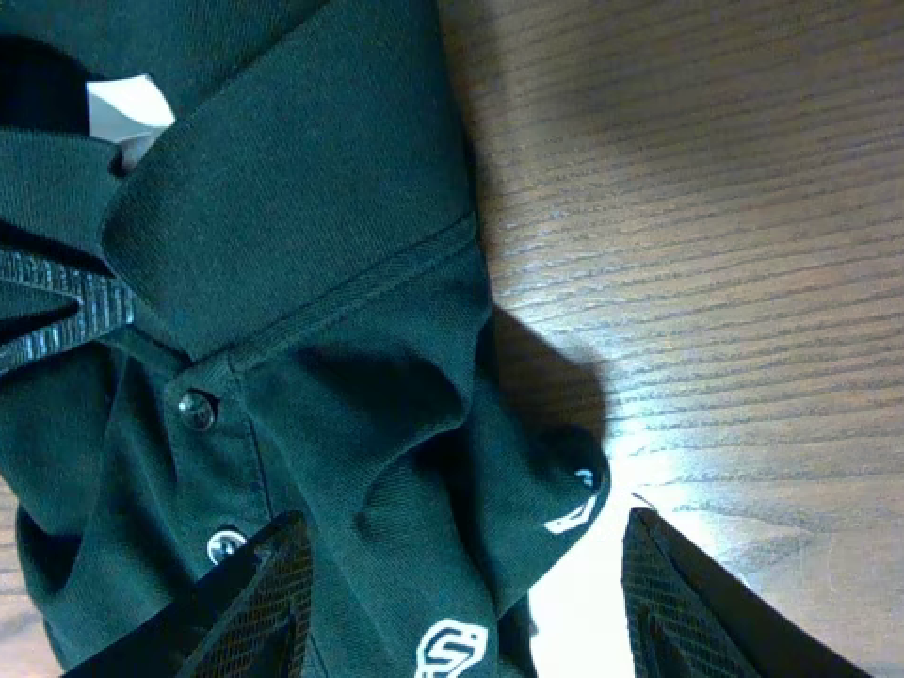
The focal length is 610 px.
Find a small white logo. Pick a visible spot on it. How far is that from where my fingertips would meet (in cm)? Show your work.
Where the fingertips would meet: at (461, 560), depth ≈ 9.5 cm
Small white logo: at (454, 641), depth ≈ 17.2 cm
Forward = object depth - fingertip depth = 17.2 - 9.5 = 7.7 cm
Right of the fingertips ≈ -0.2 cm
Down from the fingertips ≈ 5.1 cm
Total distance = √(forward² + right² + down²) = √(7.7² + (-0.2)² + 5.1²) = 9.2 cm
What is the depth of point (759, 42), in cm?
16.6
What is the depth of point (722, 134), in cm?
17.2
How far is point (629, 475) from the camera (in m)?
0.198
